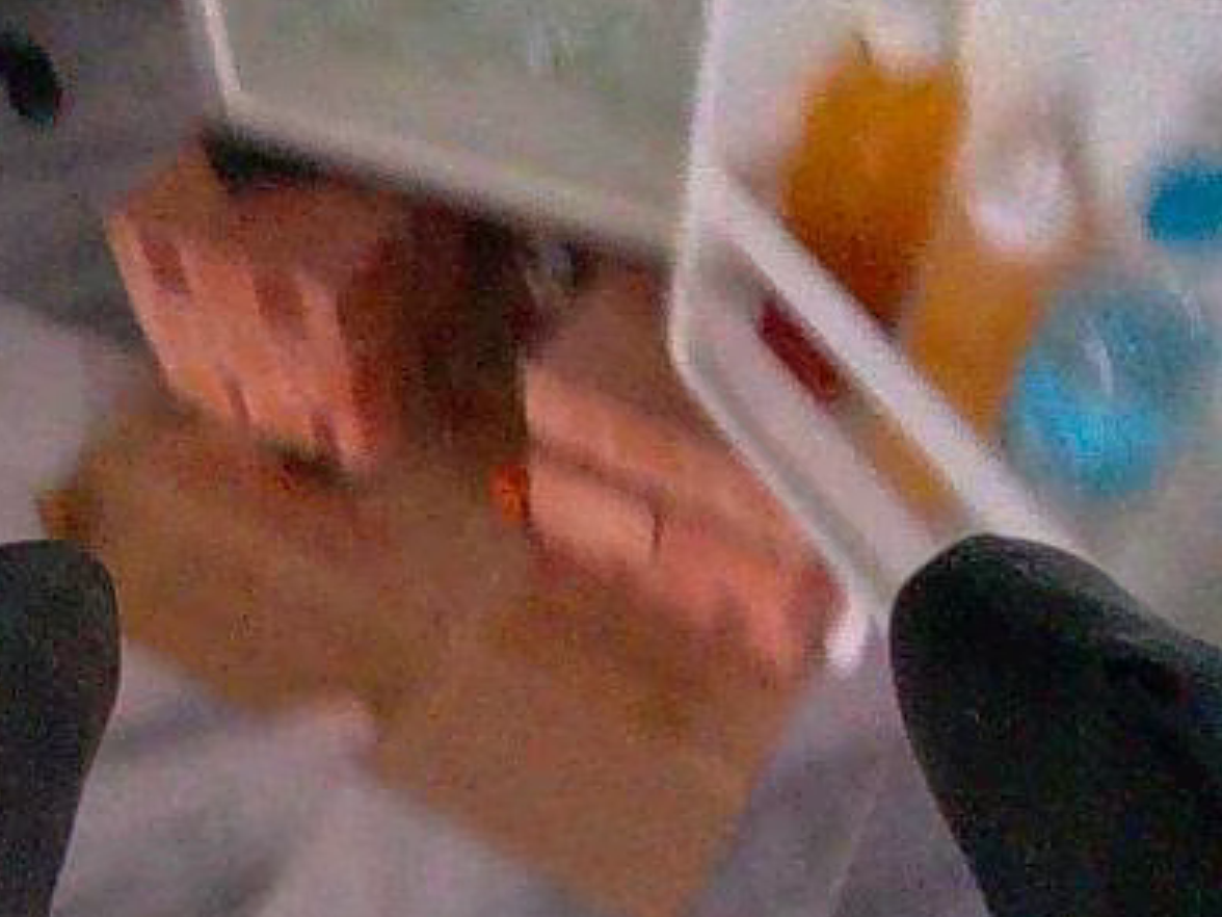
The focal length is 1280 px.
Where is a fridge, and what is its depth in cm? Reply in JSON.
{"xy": [540, 7], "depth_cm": 84.2}
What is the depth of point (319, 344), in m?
0.913
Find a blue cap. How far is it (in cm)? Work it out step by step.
Pixel: (1198, 194)
Endpoints: (1200, 154), (1200, 247)
Size in pixels = 247 - 154 = 93 px
Real size ≈ 2.9 cm
Depth = focal length * real size / size in pixels = 1280 * 2.9 / 93 = 39.9 cm
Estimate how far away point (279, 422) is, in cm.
101.6
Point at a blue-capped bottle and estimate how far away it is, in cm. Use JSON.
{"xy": [1117, 382], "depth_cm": 44.0}
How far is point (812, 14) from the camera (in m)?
0.518
